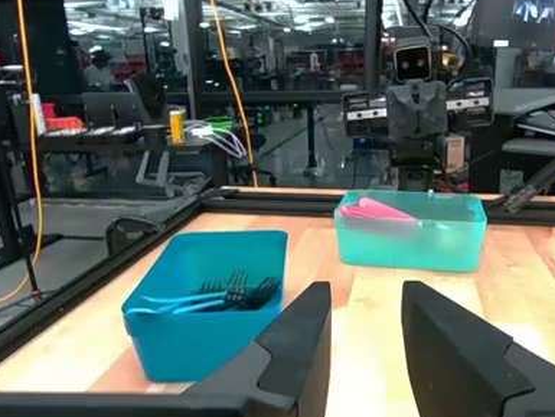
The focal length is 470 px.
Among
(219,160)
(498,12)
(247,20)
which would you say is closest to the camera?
(498,12)

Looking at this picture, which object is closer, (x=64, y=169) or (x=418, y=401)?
(x=418, y=401)

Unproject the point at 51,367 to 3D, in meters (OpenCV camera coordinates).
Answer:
(-0.195, 0.138, 0.419)

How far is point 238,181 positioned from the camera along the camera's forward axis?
8.743 ft

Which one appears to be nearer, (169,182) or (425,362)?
(425,362)

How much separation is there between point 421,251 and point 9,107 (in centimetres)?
224.5

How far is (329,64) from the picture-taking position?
139.42 inches

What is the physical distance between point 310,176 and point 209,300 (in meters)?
3.341

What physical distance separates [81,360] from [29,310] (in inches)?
4.15

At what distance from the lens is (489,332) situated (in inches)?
2.90

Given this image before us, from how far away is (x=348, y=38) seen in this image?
348.2 centimetres

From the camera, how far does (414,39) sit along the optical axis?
56.2cm

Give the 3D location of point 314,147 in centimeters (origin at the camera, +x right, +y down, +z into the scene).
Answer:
(30.5, -47.7, 369.5)

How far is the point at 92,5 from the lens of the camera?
12.344 feet

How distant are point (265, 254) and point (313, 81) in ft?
10.605

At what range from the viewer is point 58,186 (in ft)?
13.167

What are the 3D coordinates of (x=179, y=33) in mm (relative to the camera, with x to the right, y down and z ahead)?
(-744, -1344, 3706)

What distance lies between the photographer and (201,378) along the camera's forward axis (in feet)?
1.254

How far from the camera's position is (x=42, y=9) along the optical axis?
381.9 centimetres

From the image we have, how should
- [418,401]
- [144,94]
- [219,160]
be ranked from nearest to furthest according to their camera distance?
[418,401]
[219,160]
[144,94]

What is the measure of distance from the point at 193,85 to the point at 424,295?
3656mm

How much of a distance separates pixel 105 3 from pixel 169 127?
2.149 meters

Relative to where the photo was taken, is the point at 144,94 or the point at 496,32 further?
the point at 144,94
